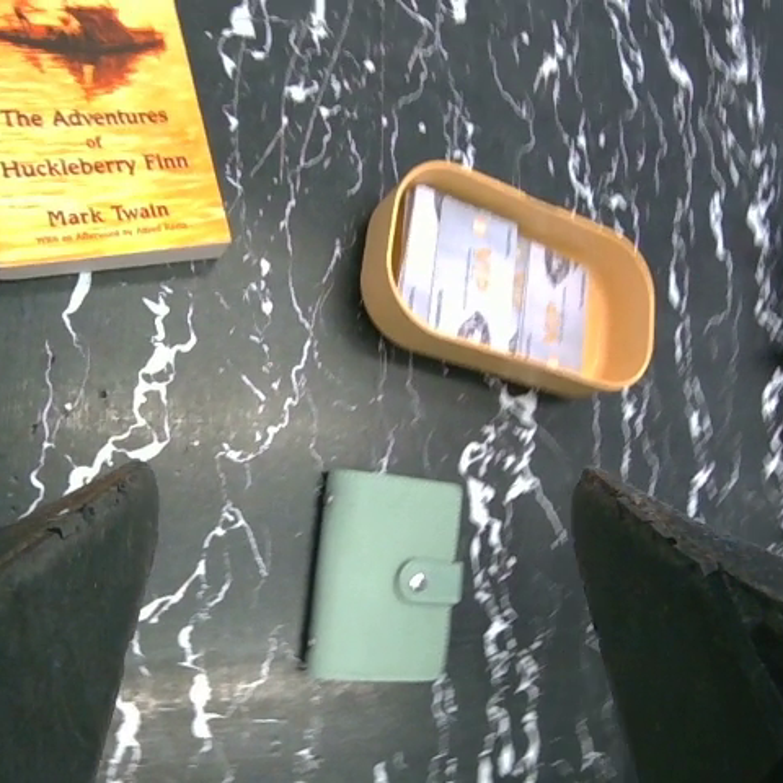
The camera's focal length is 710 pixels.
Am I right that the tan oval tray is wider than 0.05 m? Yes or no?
yes
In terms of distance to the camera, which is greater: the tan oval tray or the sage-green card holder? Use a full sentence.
Comparing the tan oval tray with the sage-green card holder, the object at greater depth is the tan oval tray.
